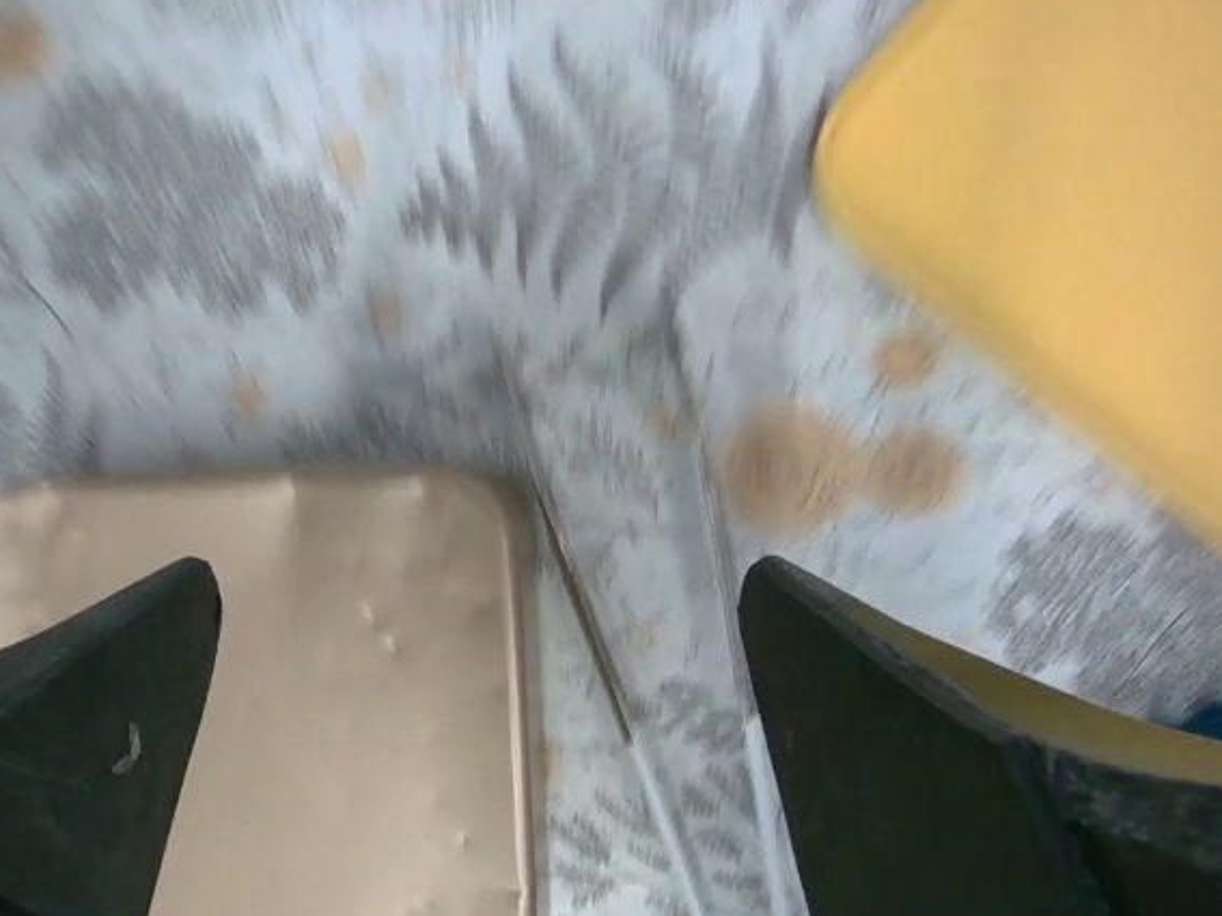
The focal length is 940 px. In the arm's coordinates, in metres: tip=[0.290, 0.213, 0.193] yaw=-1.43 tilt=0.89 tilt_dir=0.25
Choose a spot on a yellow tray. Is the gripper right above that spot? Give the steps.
Yellow tray: pixel (1104, 141)
Where the gripper would land: (556, 521)
Gap right in the image ≈ 0.183 m
Gap up in the image ≈ 0.126 m
Image right, in the arm's axes = (cos(yaw), sin(yaw)) = (cos(-1.43), sin(-1.43)) = (0.140, -0.990)
Image up, in the arm's axes = (-sin(yaw), cos(yaw)) = (0.990, 0.140)
Move = gap right × image right + gap up × image up = 0.183 × (0.140, -0.990) + 0.126 × (0.990, 0.140) = (0.150, -0.164) m
Goal = tip + move = (0.290, 0.213) + (0.150, -0.164) = (0.440, 0.049) m
Distance to move = √(0.150² + (-0.164)²) = 0.222 m
Lined up (within 0.02 m)? 0.222 ≥ 0.02, so no
